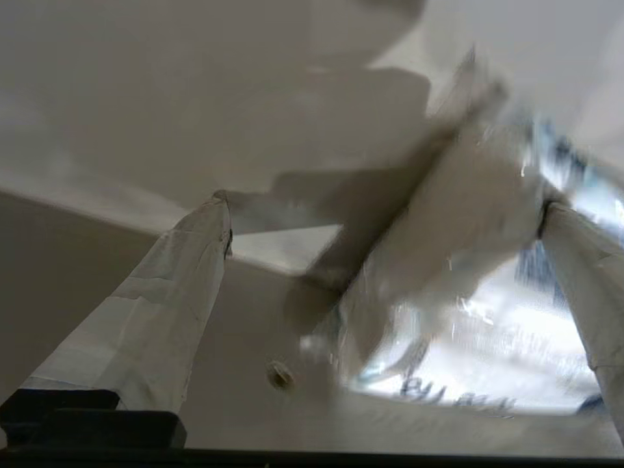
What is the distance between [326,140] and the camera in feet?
0.398

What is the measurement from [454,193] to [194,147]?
0.077 metres

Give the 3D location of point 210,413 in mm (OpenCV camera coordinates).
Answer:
(-27, 48, 113)

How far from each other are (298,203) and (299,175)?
0.40 inches

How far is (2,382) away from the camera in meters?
0.096

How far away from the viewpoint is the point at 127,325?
0.090m

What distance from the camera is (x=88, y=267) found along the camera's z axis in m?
0.120

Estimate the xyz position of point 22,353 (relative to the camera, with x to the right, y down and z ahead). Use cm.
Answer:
(-6.6, 2.8, 10.1)

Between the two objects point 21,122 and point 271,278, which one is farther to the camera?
point 271,278

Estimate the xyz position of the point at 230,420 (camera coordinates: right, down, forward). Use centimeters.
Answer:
(-2.2, 5.0, 11.4)

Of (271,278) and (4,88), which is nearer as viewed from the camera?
(4,88)

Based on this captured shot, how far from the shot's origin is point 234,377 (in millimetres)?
122

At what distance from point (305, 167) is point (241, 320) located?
0.052 m

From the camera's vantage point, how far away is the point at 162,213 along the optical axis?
0.131 m

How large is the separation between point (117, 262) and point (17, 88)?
49mm

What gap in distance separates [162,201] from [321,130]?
0.051 m

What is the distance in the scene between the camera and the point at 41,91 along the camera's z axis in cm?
10.6

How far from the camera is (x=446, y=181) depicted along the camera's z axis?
5.05 inches

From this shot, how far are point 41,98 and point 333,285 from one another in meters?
0.104

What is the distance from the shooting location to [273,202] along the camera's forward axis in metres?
0.134
